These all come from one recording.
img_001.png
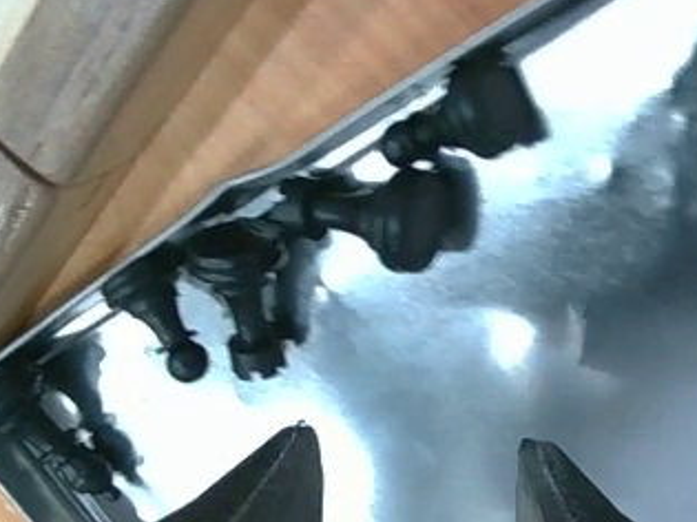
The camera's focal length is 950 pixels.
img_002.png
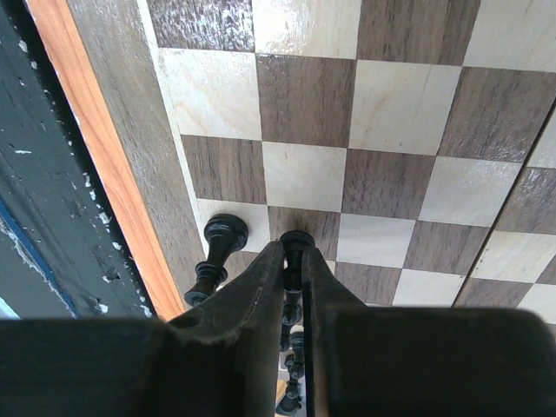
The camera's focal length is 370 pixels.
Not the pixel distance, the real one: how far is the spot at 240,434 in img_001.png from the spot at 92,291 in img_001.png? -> 4.3 centimetres
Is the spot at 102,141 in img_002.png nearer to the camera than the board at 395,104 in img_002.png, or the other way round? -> the board at 395,104 in img_002.png
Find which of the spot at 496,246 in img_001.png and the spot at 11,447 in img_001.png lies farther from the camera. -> the spot at 11,447 in img_001.png
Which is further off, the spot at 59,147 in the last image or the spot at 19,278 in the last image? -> the spot at 19,278 in the last image
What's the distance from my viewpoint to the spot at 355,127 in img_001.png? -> 15.7 centimetres
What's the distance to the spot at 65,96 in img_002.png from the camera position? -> 16.8 centimetres
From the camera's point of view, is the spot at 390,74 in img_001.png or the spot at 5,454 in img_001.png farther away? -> the spot at 5,454 in img_001.png
